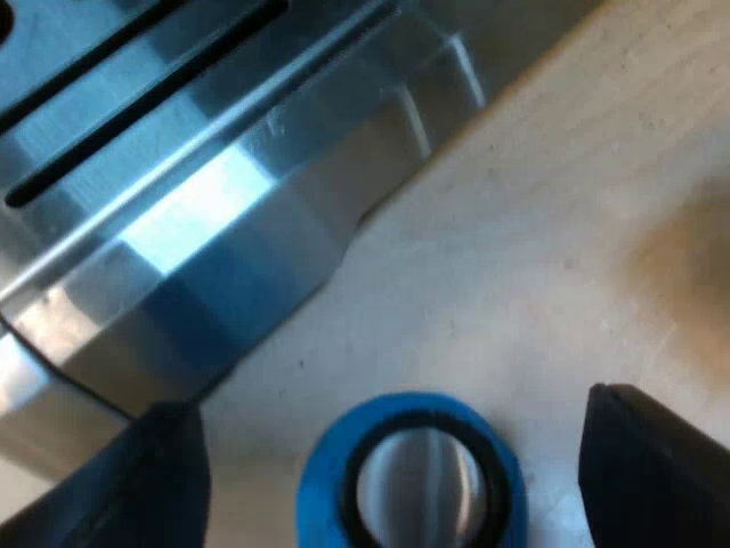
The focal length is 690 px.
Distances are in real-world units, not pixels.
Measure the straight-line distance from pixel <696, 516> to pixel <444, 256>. My estimate is 0.107 m.
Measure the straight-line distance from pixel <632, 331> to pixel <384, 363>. My estimate is 0.063 m.
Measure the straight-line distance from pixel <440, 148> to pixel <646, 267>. My estimate is 0.063 m.
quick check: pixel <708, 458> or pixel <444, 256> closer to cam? It's pixel <708, 458>.
